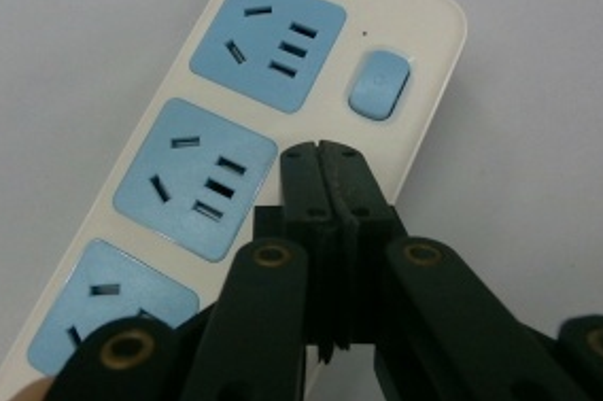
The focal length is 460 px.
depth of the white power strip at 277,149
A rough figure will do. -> 12 centimetres.
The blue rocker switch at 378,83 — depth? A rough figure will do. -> 12 centimetres.
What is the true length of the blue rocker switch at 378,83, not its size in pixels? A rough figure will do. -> 2 centimetres.
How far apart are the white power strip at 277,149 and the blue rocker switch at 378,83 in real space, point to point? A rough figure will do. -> 3 centimetres.
